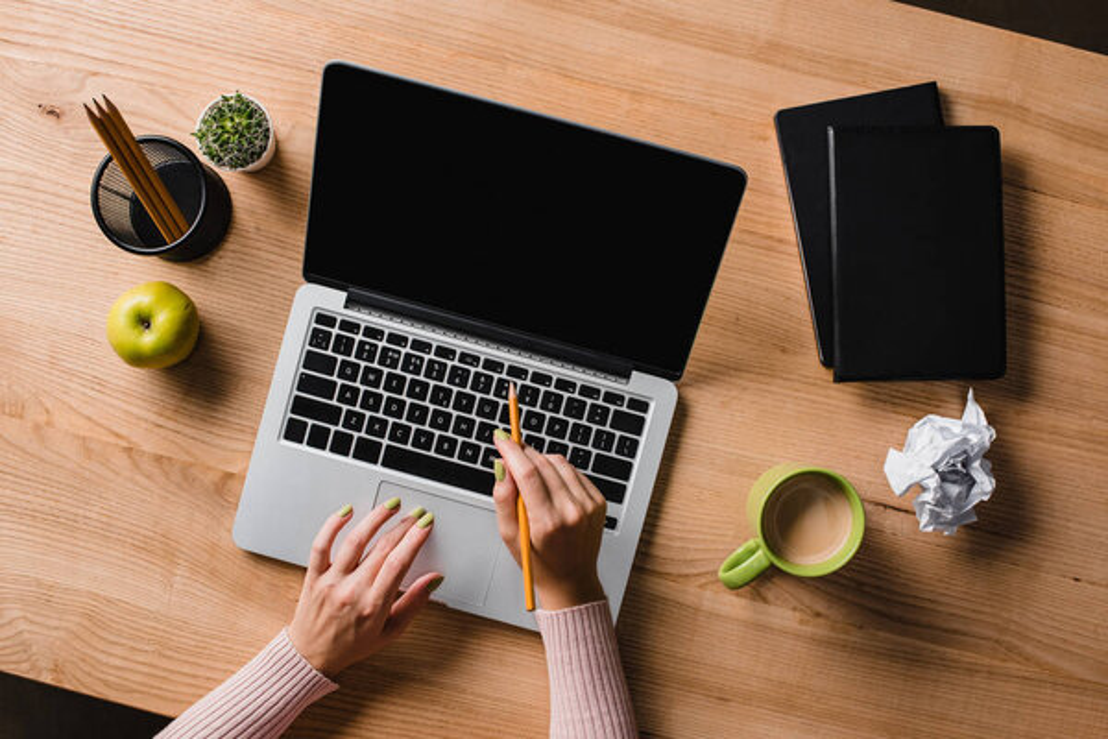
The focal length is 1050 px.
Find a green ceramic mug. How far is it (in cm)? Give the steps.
Pixel: (798, 525)
Endpoints: (719, 575), (854, 490)
Size in the image = sqrt((854 - 719)^2 + (575 - 490)^2) = 160 px
Actual size ≈ 12.4 cm
Depth = focal length * actual size / size in the image = 1050 * 12.4 / 160 = 81.4 cm
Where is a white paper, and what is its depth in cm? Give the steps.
Pixel: (944, 468)
Endpoints: (926, 531), (970, 390)
Size in the image = sqrt((970 - 926)^2 + (531 - 390)^2) = 148 px
Actual size ≈ 11.3 cm
Depth = focal length * actual size / size in the image = 1050 * 11.3 / 148 = 80.2 cm
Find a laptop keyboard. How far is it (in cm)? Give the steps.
Pixel: (449, 407)
Endpoints: (298, 381), (638, 444)
Size in the image = sqrt((638 - 298)^2 + (444 - 381)^2) = 346 px
Actual size ≈ 26.7 cm
Depth = focal length * actual size / size in the image = 1050 * 26.7 / 346 = 81.0 cm
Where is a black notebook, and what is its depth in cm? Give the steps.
Pixel: (815, 178)
Endpoints: (822, 359), (859, 96)
Size in the image = sqrt((859 - 822)^2 + (359 - 96)^2) = 266 px
Actual size ≈ 21.2 cm
Depth = focal length * actual size / size in the image = 1050 * 21.2 / 266 = 83.7 cm
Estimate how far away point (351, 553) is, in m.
0.800
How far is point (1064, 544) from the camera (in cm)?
84.9
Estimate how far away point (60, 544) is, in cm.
83.0
